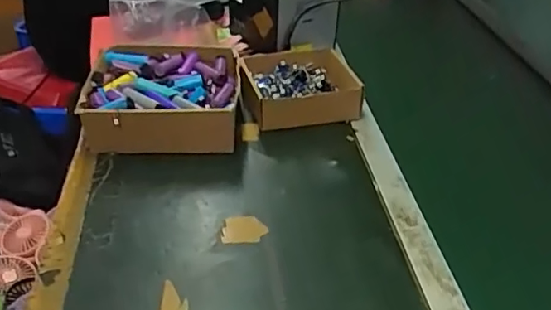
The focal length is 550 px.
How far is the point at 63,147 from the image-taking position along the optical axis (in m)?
1.077

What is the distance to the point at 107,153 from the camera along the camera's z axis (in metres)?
0.742

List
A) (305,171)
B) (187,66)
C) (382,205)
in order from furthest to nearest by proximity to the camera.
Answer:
(187,66), (305,171), (382,205)

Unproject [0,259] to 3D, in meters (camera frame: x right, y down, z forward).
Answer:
(-0.455, 0.172, 0.893)

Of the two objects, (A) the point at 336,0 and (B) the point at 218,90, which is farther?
(A) the point at 336,0

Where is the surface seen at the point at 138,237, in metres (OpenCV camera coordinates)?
(-0.157, 0.095, 0.624)

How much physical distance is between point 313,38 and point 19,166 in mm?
604

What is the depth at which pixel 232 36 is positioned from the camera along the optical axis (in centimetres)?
104.6

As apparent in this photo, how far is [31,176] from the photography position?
1041 millimetres

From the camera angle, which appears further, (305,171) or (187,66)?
(187,66)

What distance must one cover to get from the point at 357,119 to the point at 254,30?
0.311 metres

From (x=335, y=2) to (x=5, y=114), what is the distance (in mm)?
665

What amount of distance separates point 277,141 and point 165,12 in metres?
0.289

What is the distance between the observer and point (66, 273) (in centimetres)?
57.1

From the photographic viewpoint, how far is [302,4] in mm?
904

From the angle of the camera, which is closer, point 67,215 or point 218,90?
point 67,215

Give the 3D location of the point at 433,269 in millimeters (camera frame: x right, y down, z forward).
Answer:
(171, 124, 588)

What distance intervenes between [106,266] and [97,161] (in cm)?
18.5

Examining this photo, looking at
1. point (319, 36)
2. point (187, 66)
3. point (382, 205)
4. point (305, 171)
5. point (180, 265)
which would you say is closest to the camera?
point (180, 265)

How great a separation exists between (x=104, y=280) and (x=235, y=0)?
623mm

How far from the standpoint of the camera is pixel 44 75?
1.328 metres

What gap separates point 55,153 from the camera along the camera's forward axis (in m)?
1.061

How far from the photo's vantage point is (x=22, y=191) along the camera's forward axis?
103.3 cm
